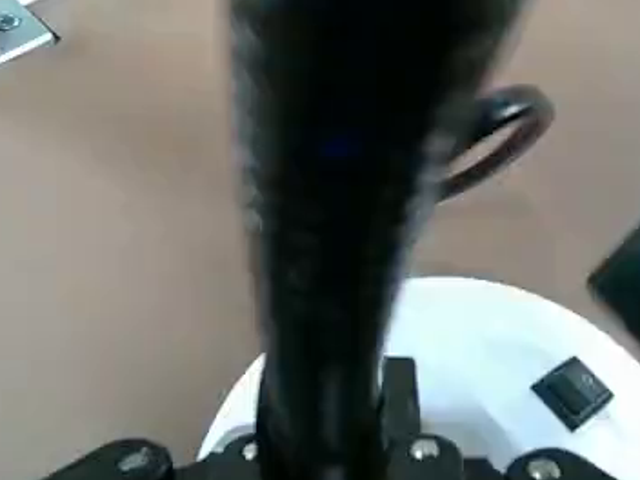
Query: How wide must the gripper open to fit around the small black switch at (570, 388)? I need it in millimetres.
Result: 16
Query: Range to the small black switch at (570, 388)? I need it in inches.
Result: 7.9
